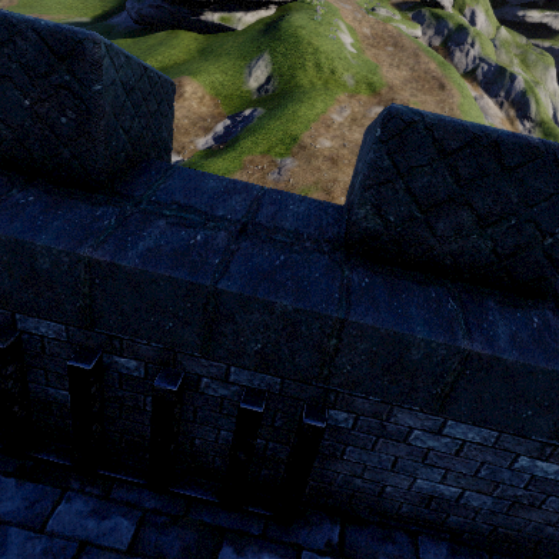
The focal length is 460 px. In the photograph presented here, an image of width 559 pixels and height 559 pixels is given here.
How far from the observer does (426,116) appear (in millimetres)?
2368

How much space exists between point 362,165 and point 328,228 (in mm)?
495

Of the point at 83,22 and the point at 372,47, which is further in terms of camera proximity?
the point at 83,22

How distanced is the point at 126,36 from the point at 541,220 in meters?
46.8

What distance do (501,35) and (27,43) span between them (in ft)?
221

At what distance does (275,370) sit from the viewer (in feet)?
9.15

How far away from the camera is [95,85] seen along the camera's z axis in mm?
2614

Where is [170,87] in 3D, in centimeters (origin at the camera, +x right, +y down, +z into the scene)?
(-88, -158, 363)

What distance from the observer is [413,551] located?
3347mm

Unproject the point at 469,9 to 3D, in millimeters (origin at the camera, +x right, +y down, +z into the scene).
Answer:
(24630, -35025, 53348)

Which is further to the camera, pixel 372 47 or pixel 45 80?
pixel 372 47

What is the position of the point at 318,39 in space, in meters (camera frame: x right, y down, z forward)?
(3.14, -19.65, 34.77)

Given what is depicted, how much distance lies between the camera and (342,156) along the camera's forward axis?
2740 cm

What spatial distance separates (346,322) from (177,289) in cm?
93

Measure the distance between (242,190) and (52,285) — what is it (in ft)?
4.55

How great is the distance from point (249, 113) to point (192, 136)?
449 centimetres

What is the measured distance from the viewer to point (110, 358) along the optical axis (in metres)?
2.98

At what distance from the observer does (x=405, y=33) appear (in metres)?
41.7

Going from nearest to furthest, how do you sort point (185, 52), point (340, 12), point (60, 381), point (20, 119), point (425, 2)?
point (20, 119)
point (60, 381)
point (185, 52)
point (340, 12)
point (425, 2)

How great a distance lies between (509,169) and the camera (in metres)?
2.44

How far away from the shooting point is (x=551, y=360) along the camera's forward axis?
8.03ft

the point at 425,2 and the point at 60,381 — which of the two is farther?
the point at 425,2

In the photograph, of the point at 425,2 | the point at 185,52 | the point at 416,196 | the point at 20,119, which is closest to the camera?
the point at 416,196
